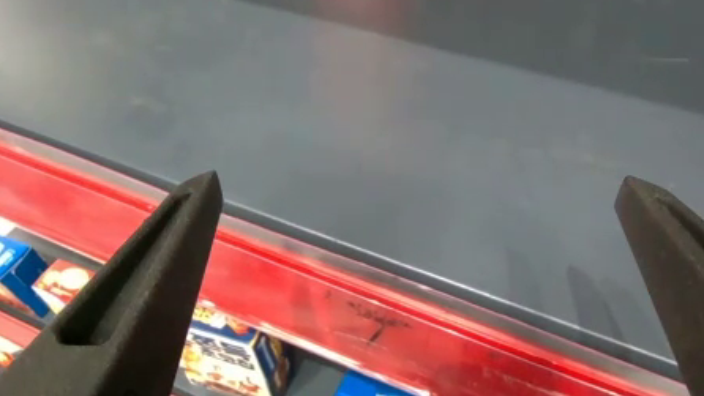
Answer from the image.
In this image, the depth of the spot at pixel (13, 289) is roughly 58.9 cm.
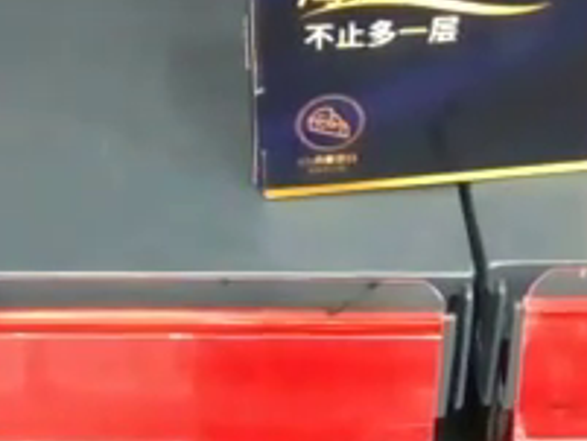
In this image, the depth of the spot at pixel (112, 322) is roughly 22.8 cm.
